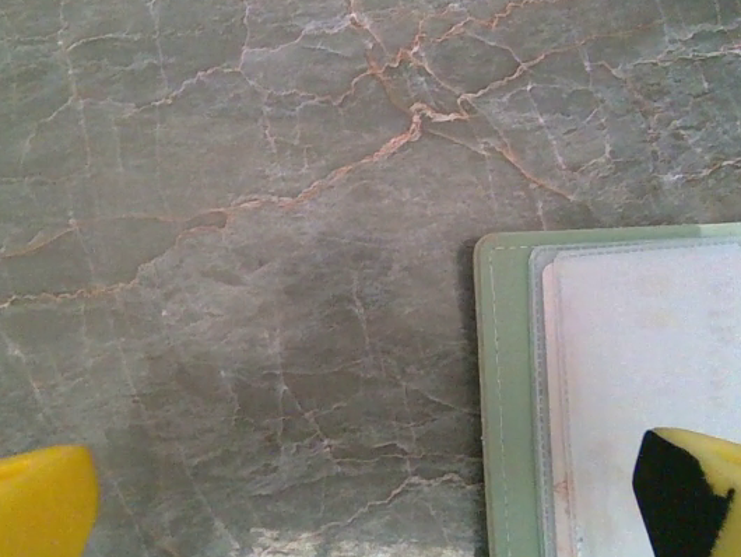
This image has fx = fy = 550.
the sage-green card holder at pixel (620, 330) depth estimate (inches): 5.1
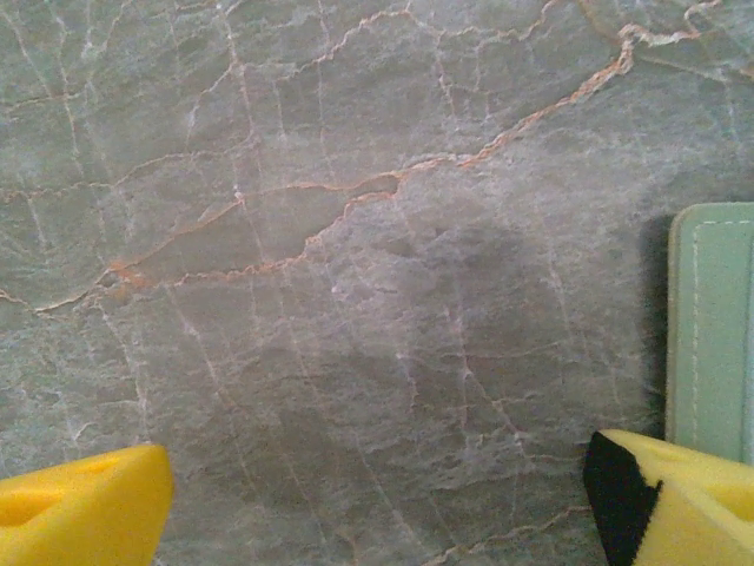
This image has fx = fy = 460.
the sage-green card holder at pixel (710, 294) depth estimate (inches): 3.6
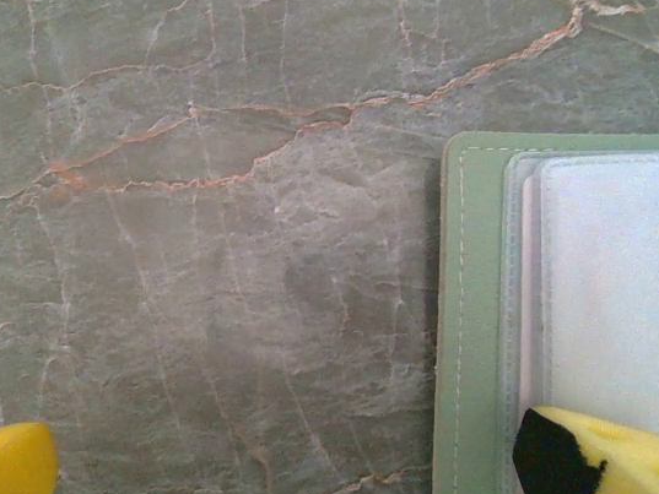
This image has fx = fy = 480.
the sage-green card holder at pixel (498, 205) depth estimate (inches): 4.1
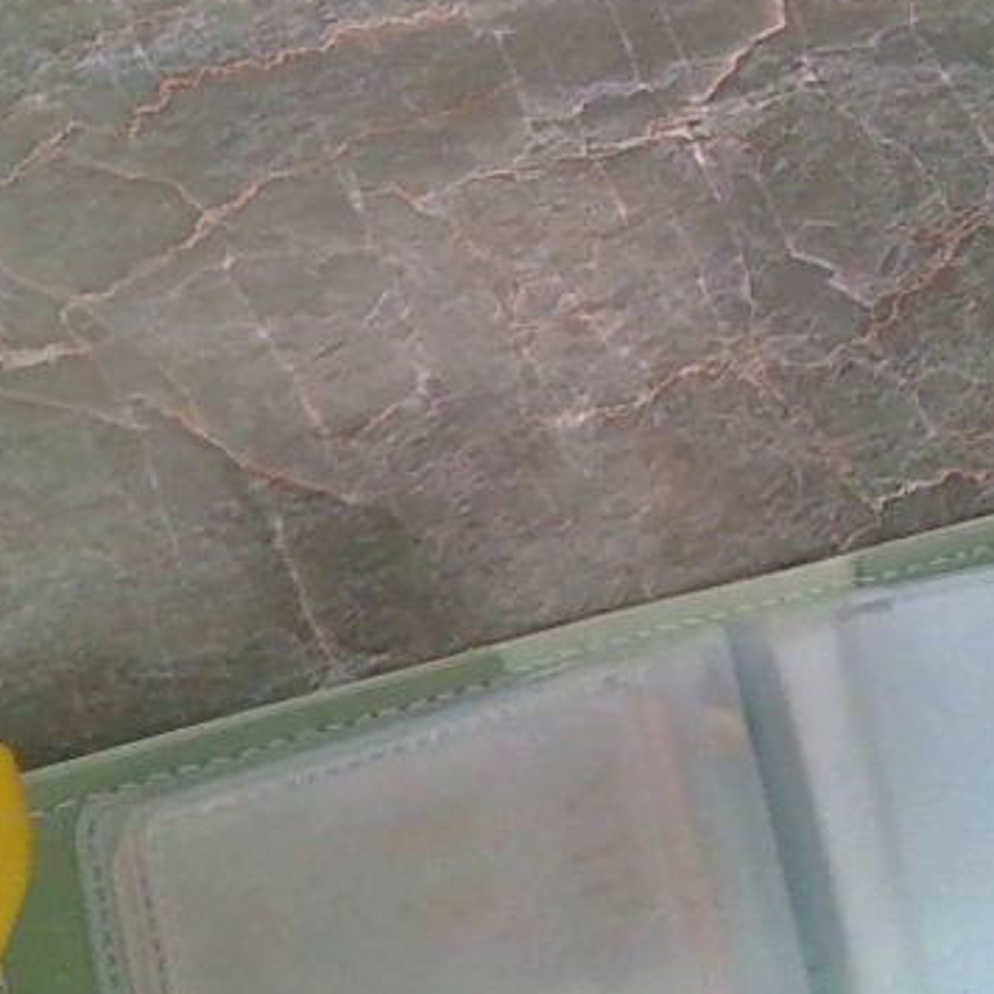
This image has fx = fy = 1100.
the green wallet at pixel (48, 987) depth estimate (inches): 4.5
